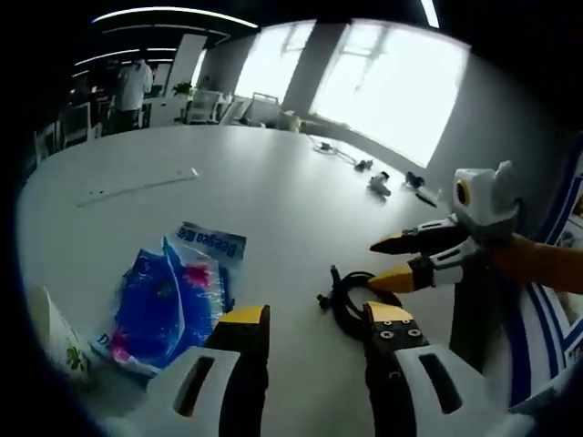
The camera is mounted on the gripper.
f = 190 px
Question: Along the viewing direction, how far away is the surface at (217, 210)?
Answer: 30.2cm.

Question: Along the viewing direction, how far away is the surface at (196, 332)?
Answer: 12.3cm.

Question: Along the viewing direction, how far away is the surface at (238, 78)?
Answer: 313.0cm.

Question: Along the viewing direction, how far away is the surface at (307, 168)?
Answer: 63.9cm.

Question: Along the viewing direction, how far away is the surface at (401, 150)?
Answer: 190.2cm.

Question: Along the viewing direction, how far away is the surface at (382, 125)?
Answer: 194.2cm.

